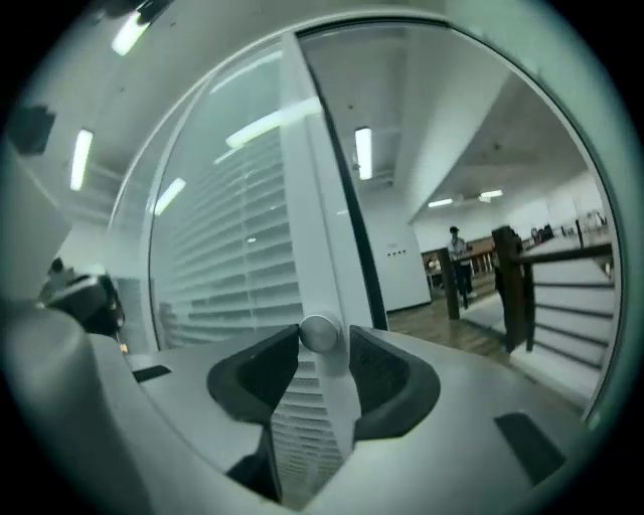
Query: Is pixel column 284, row 381 at less than 4.7 inches from the camera?
Result: yes
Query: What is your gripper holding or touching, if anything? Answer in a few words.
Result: A round knob
Query: Along the viewing direction, how far away is pixel column 384, row 148?
Result: ~102.4 inches
Query: Depth of the small round silver knob @ column 319, row 333 from the viewer?
Result: ~4.0 inches
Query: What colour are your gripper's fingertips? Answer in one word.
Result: Black
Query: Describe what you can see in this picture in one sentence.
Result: A gripper has its two fingers around a round knob on the frame of a partly open glass door or window with blinds behind the glass, and a person stands near a railing in the room beyond.
